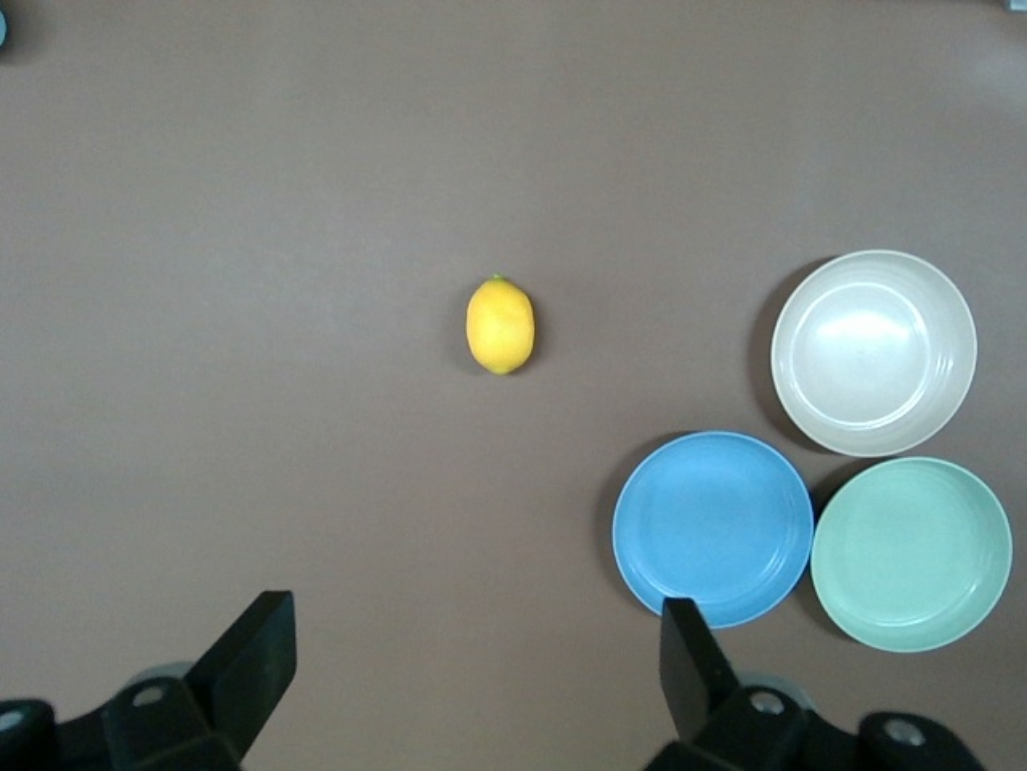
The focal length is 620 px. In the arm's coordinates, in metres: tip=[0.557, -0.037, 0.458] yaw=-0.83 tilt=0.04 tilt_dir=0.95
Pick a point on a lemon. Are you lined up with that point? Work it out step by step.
Lemon: at (501, 325)
Going straight down, the gripper lands at: (513, 431)
Offset right in the picture ≈ -0.007 m
Offset up in the picture ≈ 0.103 m
Picture right, in the arm's axes = (cos(yaw), sin(yaw)) = (cos(-0.83), sin(-0.83)) = (0.675, -0.738)
Picture up, in the arm's axes = (-sin(yaw), cos(yaw)) = (0.738, 0.675)
Move = offset right × picture right + offset up × picture up = -0.007 × (0.675, -0.738) + 0.103 × (0.738, 0.675) = (0.071, 0.075) m
Target = tip + move = (0.557, -0.037) + (0.071, 0.075) = (0.628, 0.038) m
Length of the move = √(0.071² + 0.075²) = 0.103 m
Lined up (within 0.02 m)? 0.103 ≥ 0.02, so no
